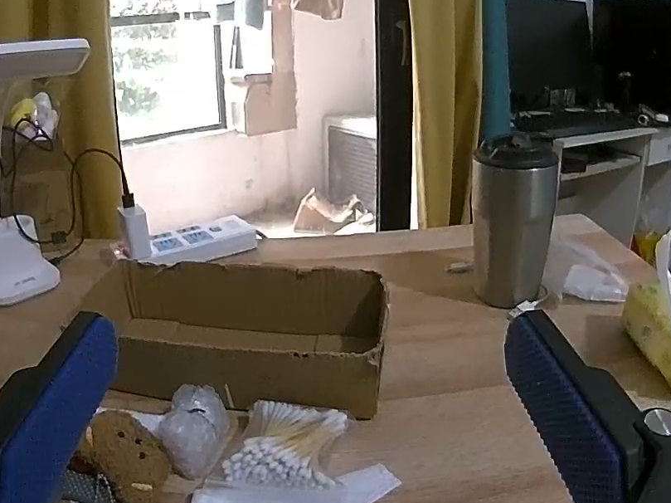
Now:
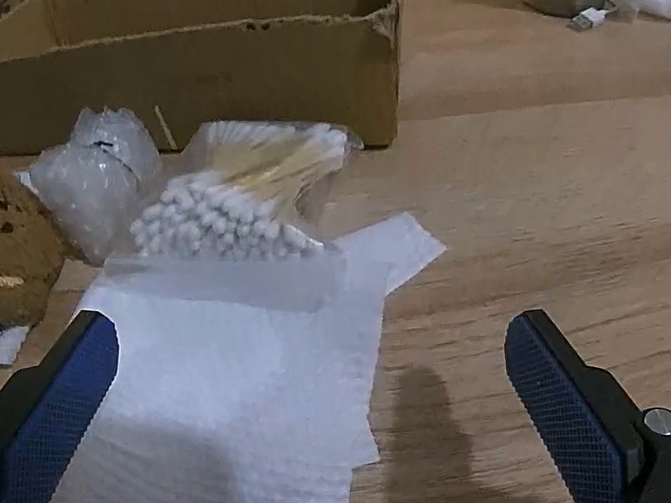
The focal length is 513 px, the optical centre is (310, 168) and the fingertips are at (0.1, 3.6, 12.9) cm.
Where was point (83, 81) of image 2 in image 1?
[175, 361]
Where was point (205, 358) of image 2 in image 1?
out of view
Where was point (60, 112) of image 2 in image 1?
[154, 373]
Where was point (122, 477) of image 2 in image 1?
out of view
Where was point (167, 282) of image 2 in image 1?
[244, 496]
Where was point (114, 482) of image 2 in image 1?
out of view
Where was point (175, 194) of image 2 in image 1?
[250, 449]
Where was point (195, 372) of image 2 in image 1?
out of view
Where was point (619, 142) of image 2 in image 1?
[521, 413]
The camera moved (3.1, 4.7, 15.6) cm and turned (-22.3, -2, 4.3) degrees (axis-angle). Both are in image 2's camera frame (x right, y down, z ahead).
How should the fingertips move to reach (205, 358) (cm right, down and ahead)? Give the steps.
In image 1: out of view, so can't triangulate
Depth by eye ~ 15.1 cm
Right of the camera ~ -3.3 cm
Down from the camera ~ 6.0 cm
From the fingertips = (right, down, depth) - fingertips = (-3.3, 6.0, 15.1) - (0.1, 3.6, 12.9) = (-3.4, 2.4, 2.2) cm
Is that point where the fingertips would close? no
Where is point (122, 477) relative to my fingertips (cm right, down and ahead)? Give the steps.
In image 1: out of view, so can't triangulate
Depth by eye ~ 11.9 cm
Right of the camera ~ -5.3 cm
Down from the camera ~ 8.8 cm
From the fingertips = (right, down, depth) - fingertips = (-5.3, 8.8, 11.9) - (0.1, 3.6, 12.9) = (-5.4, 5.2, -1.0) cm
Is that point where the fingertips would close? no
